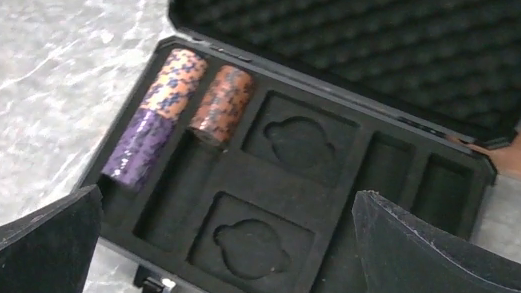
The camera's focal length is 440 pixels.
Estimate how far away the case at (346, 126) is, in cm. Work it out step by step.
Real size ~ 33.2 cm
Edge pixels: (151, 55), (493, 180)
Size in the image = sqrt((493 - 151)**2 + (180 - 55)**2) = 364 px
Depth = focal length * real size / size in the image = 440 * 33.2 / 364 = 40.1 cm
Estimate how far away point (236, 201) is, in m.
0.383
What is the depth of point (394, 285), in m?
0.110
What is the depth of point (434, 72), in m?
0.377
